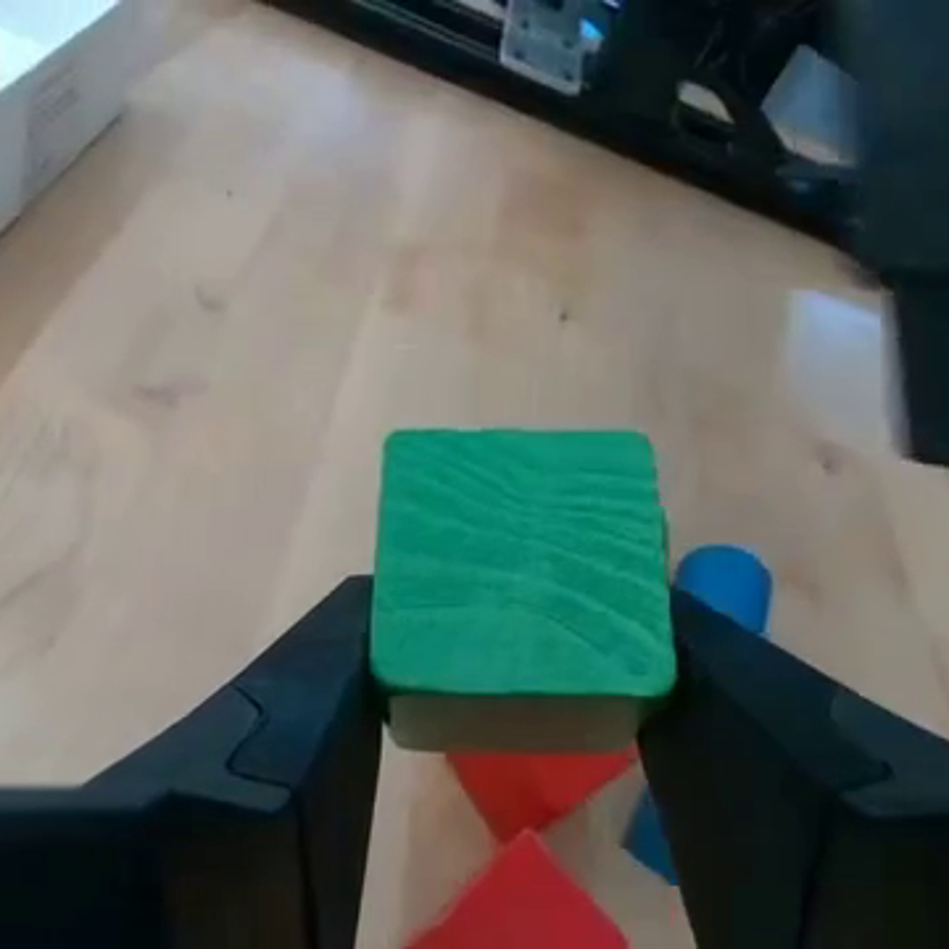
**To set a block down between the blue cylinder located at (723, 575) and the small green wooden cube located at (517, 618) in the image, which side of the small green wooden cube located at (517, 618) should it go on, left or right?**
right

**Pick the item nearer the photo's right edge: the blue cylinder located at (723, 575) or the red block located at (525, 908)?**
the blue cylinder

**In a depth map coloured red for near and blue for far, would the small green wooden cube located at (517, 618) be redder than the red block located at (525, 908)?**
yes

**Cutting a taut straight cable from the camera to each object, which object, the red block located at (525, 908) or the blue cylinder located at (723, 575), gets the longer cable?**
the blue cylinder

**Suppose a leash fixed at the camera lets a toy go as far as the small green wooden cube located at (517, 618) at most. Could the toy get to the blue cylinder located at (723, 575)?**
no

